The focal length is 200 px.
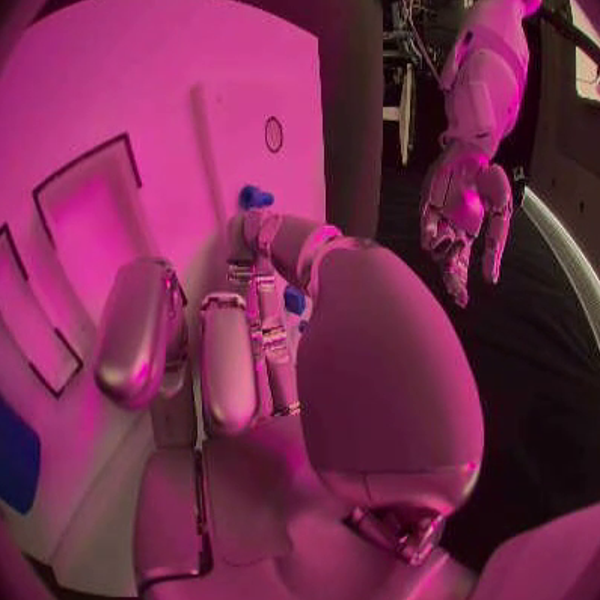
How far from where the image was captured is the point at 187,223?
0.327 feet

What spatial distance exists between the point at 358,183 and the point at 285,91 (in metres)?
0.25

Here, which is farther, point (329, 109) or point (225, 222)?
point (329, 109)

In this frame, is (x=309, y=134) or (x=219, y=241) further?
(x=309, y=134)

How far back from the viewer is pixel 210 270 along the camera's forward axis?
120 millimetres

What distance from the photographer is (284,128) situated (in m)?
0.14

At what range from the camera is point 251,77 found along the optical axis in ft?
0.33

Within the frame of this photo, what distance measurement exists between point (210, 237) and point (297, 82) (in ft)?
0.45

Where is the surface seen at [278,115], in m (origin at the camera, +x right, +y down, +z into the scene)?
(-0.017, -0.114, 0.131)

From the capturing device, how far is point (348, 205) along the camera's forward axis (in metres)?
0.33

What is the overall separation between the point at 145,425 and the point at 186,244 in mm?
93

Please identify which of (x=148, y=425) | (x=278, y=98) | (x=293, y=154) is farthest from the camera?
(x=293, y=154)

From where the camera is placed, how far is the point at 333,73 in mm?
188

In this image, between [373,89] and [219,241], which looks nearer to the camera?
[219,241]

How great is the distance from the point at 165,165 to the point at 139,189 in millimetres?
24

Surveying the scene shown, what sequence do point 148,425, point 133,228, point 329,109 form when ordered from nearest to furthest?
1. point 133,228
2. point 148,425
3. point 329,109

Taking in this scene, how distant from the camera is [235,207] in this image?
0.395 ft

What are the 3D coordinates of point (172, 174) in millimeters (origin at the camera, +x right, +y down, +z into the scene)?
(-65, -51, 83)

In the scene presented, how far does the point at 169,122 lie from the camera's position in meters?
0.07

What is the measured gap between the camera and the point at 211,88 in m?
0.08

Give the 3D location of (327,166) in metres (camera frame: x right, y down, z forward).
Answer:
(0.034, -0.132, 0.227)

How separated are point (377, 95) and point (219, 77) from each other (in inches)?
18.45

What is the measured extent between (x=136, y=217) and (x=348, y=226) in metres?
0.33
